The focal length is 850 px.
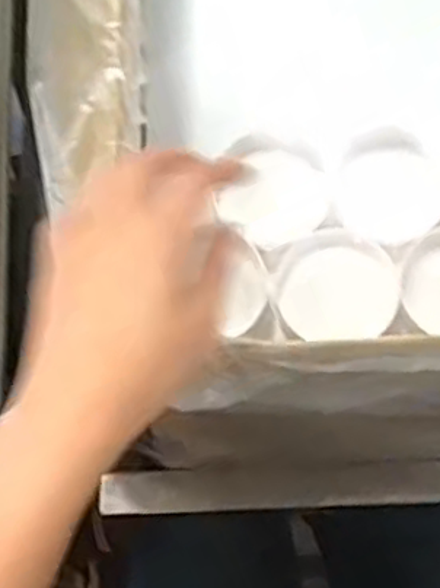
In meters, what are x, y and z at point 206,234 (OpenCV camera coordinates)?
(-0.006, -0.027, 0.395)

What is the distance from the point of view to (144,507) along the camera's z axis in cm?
57.9

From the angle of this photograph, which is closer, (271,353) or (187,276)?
(187,276)

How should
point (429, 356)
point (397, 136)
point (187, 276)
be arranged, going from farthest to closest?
point (397, 136) → point (429, 356) → point (187, 276)

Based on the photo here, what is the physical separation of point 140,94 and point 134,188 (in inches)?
8.14

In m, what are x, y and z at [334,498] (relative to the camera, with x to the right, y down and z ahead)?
(0.080, 0.143, 0.593)

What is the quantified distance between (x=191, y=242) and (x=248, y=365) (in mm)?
92

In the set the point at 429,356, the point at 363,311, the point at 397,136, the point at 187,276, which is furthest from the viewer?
the point at 397,136

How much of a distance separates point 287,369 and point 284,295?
10.5 centimetres

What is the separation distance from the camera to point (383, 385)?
471mm

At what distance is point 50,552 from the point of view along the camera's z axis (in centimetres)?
32.2

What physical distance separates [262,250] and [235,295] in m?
0.035

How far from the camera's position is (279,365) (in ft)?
1.457

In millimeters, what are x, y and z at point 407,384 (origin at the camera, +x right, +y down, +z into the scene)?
(103, 50, 469)

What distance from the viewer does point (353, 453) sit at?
22.37 inches

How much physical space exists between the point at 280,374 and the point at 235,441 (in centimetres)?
12.7

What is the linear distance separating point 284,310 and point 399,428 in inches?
4.25

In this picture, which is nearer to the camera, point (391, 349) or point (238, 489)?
point (391, 349)

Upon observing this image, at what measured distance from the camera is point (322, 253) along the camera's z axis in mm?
547

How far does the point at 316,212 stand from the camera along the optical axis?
0.568m

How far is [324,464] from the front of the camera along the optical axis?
0.578m

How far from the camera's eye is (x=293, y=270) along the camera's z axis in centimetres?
54.6
